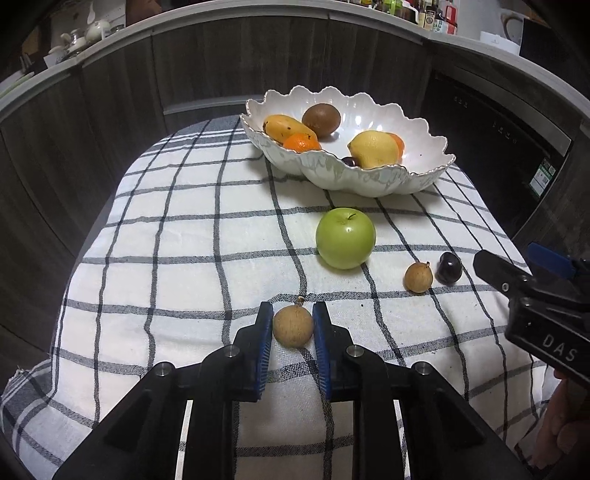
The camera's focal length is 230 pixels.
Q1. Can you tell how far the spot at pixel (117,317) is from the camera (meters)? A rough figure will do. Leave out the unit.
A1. 0.14

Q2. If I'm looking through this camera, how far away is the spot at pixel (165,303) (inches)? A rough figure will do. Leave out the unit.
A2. 6

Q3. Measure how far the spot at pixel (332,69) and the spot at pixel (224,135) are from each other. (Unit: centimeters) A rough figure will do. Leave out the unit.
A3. 56

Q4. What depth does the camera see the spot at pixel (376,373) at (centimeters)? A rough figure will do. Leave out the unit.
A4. 6

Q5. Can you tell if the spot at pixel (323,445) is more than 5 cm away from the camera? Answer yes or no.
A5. yes

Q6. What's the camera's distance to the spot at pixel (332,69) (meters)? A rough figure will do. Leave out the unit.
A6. 0.59

